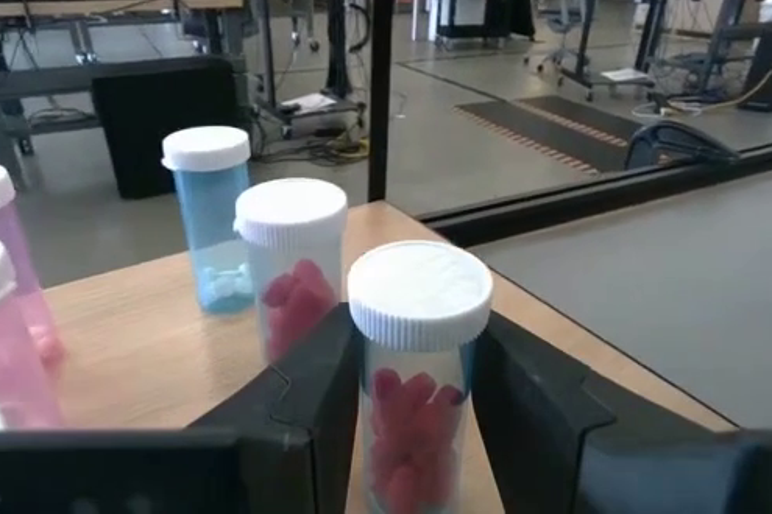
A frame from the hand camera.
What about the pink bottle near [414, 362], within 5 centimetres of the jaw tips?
Yes.
